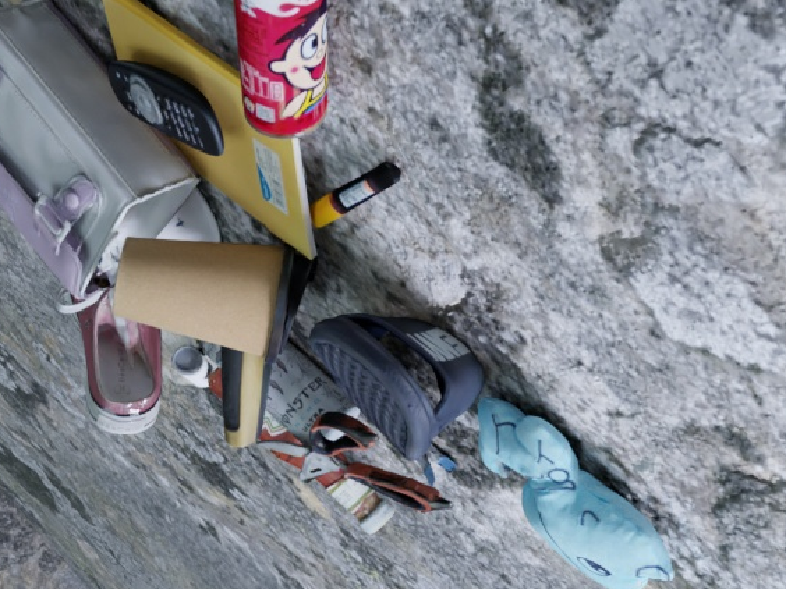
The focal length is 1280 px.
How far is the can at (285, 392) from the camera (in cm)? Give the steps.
Edges: (209, 376), (357, 415)
Physical size parallel to the image plane ≈ 13.2 cm
Apparent size = √((357 − 209)² + (415 − 376)²) = 153 px
Distance = focal length × physical size ÷ apparent size = 1280 × 13.2 ÷ 153 = 110.4 cm
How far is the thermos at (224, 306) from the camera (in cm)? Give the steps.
Edges: (119, 264), (295, 312)
Physical size parallel to the image plane ≈ 13.6 cm
Apparent size = √((295 − 119)² + (312 − 264)²) = 182 px
Distance = focal length × physical size ÷ apparent size = 1280 × 13.6 ÷ 182 = 95.6 cm
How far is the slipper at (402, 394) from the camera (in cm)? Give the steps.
Edges: (315, 324), (428, 450)
Physical size parallel to the image plane ≈ 12.0 cm
Apparent size = √((428 − 315)² + (450 − 324)²) = 169 px
Distance = focal length × physical size ÷ apparent size = 1280 × 12.0 ÷ 169 = 90.9 cm
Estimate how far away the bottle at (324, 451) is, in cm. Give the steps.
Edges: (268, 388), (395, 511)
Physical size parallel to the image plane ≈ 16.1 cm
Apparent size = √((395 − 268)² + (511 − 388)²) = 177 px
Distance = focal length × physical size ÷ apparent size = 1280 × 16.1 ÷ 177 = 116.4 cm
